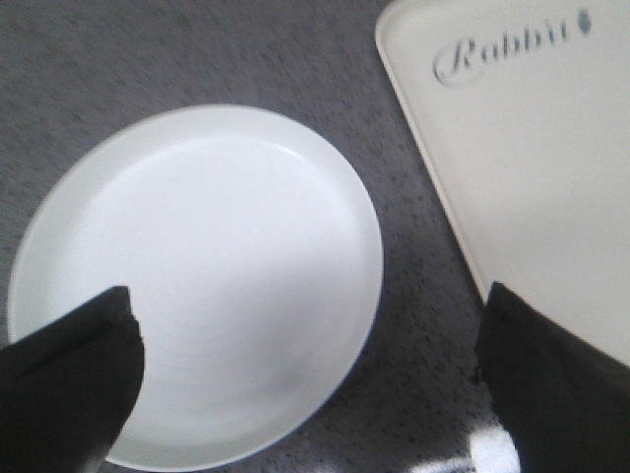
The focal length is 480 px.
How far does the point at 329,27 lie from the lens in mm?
309

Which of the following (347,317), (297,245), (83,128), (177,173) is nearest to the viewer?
(347,317)

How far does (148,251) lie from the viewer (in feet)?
0.865

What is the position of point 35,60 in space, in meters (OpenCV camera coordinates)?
(-0.185, -0.102, 0.322)

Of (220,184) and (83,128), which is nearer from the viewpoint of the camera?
(220,184)

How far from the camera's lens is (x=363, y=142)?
27.5 centimetres

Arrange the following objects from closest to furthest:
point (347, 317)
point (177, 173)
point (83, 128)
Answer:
point (347, 317), point (177, 173), point (83, 128)

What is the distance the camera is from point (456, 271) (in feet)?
0.793

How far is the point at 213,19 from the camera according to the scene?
0.322 m

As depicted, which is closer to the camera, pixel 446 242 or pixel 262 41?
pixel 446 242

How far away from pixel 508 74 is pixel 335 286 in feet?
0.508

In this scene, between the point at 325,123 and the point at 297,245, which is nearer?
the point at 297,245

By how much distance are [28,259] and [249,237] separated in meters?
0.115

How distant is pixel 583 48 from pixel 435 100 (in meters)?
0.088

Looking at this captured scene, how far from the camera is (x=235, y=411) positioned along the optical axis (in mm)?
226

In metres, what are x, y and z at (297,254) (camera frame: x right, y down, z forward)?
(-0.009, 0.021, 0.252)

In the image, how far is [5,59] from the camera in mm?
325

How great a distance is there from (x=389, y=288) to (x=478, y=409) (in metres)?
0.067

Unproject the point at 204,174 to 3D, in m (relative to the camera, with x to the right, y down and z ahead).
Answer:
(-0.064, -0.023, 0.278)

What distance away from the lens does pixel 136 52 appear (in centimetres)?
31.7

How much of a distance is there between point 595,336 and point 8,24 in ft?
1.333

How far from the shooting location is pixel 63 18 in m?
0.335

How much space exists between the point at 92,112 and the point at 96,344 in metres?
0.259
